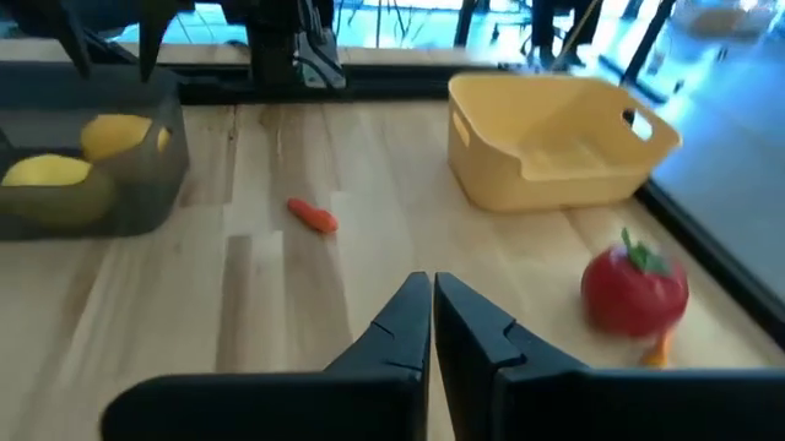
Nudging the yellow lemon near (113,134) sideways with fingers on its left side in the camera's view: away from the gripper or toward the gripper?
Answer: toward the gripper
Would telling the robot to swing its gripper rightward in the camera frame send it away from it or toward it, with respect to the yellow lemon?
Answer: away from it
